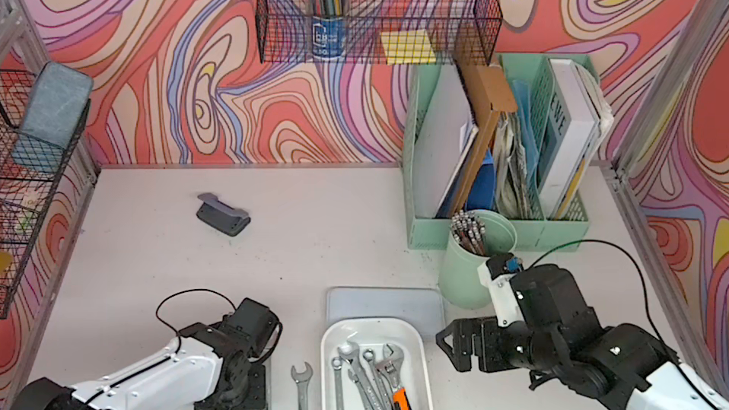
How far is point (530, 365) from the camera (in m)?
0.658
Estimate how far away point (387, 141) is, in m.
1.229
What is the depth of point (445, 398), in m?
0.904
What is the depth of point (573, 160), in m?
0.983
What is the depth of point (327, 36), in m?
0.828
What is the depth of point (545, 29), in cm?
102.7
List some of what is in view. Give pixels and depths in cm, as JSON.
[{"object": "large silver 19 wrench", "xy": [350, 353], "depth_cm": 93.6}, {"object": "grey sponge block", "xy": [60, 96], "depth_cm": 82.3}, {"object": "green file organizer", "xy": [523, 135], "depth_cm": 94.5}, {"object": "thin silver wrench", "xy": [336, 361], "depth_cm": 93.0}, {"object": "yellow sticky notes", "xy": [414, 45], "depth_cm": 92.7}]
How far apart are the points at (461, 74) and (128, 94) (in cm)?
64.8
